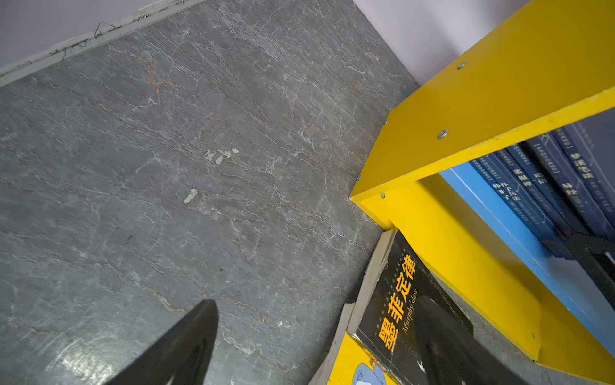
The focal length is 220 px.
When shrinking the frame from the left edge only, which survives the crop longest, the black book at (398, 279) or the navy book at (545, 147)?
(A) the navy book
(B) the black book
(A)
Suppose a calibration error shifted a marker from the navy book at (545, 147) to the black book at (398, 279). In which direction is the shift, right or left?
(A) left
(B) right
(A)
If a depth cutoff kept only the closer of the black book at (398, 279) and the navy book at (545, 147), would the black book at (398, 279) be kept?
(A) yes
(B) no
(B)
